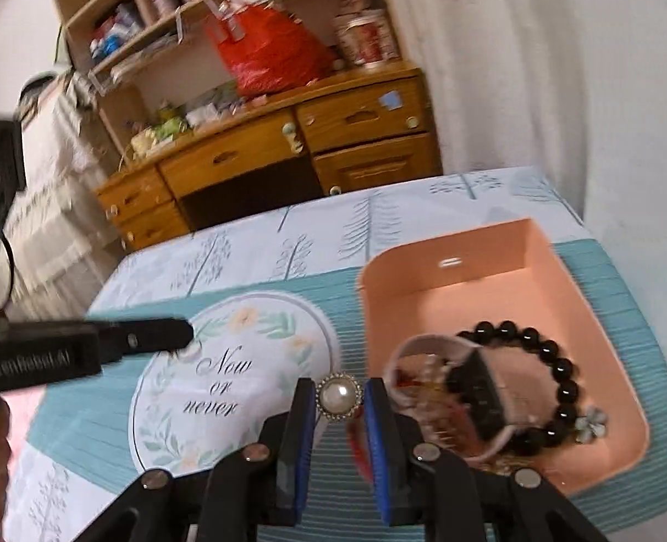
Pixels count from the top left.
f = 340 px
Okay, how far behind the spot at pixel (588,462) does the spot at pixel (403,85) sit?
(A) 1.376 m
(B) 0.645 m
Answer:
(B) 0.645 m
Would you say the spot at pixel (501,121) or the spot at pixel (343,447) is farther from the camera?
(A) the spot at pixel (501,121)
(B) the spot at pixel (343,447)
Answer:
(A) the spot at pixel (501,121)
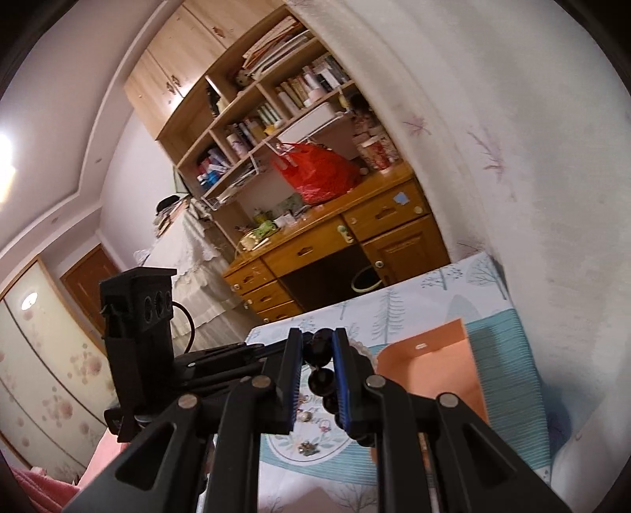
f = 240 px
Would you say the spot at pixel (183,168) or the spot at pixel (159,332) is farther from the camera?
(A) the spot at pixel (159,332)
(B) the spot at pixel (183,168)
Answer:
(B) the spot at pixel (183,168)
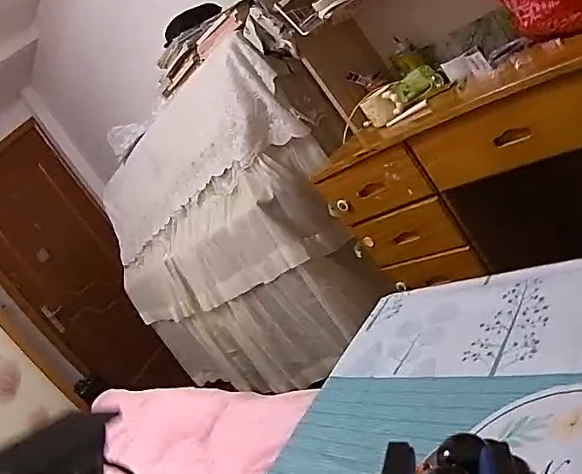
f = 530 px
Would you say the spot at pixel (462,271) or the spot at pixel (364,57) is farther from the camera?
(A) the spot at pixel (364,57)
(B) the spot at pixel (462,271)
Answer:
(A) the spot at pixel (364,57)
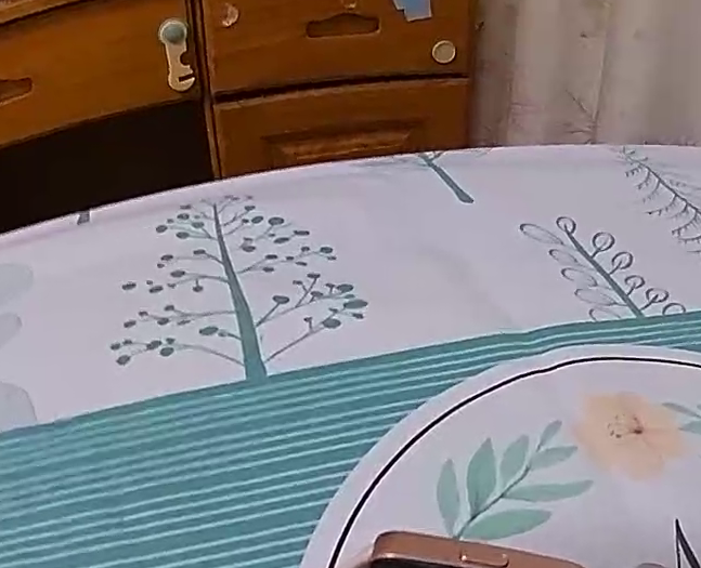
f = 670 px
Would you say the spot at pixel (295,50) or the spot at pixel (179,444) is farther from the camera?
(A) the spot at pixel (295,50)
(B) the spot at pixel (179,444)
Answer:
(A) the spot at pixel (295,50)
